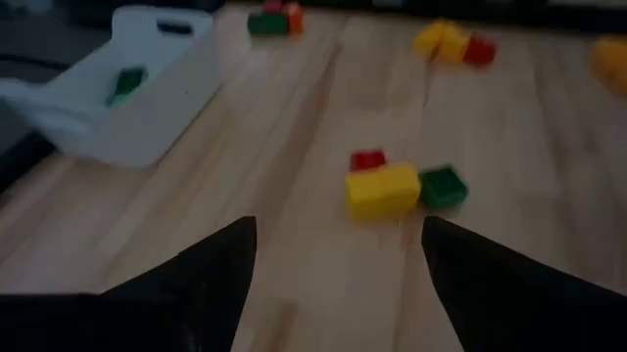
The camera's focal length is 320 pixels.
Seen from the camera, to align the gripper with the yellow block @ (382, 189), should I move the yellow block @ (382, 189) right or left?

left

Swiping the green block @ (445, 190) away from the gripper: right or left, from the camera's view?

right

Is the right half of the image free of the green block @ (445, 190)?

no

